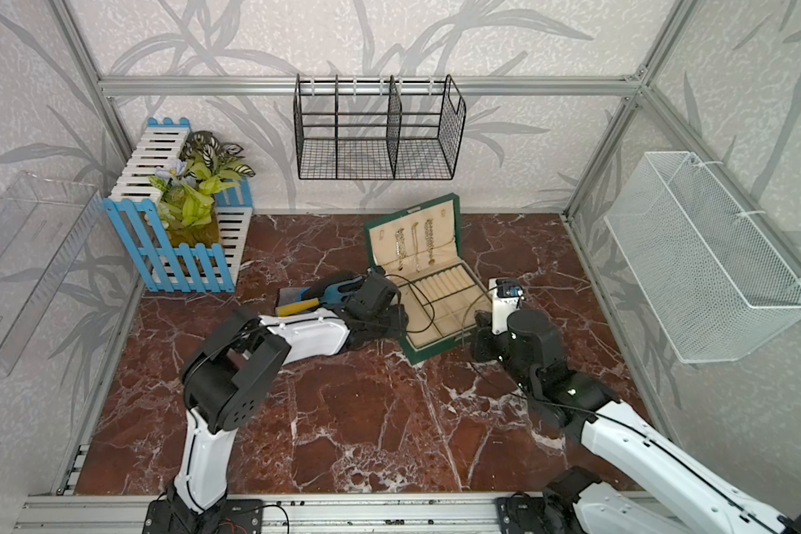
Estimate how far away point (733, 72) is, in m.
0.764
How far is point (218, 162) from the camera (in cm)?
99.2
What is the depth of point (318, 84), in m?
0.939
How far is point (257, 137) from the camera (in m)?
1.090
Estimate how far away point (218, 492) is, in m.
0.642
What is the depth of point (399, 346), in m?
0.967
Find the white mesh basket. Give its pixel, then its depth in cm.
(722, 293), 63.5 cm
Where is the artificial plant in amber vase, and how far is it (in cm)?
(189, 187), 89.9 cm
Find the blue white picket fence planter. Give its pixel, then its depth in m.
(133, 209), 0.867 m
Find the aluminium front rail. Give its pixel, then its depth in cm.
(75, 524), 76.3 cm
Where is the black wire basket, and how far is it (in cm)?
(347, 128), 107.5 cm
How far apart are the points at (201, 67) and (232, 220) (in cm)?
41.1
